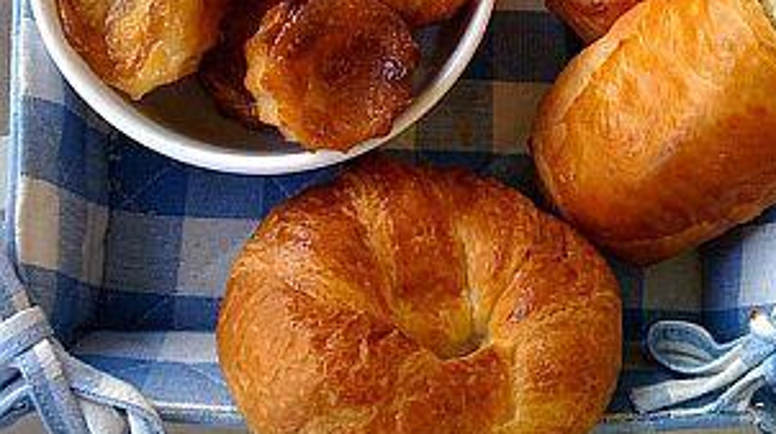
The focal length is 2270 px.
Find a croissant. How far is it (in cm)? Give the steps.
Position in the image: (414, 327)
Opposite edges: (219, 322), (620, 327)
Size in pixels = √((620 − 219)² + (327 − 322)²) = 401 px
True size ≈ 11.8 cm
Distance from the camera = focal length × true size ÷ size in pixels = 2270 × 11.8 ÷ 401 = 66.8 cm
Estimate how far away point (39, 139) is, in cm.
70.1
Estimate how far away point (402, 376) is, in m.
0.653
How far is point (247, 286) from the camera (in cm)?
67.4
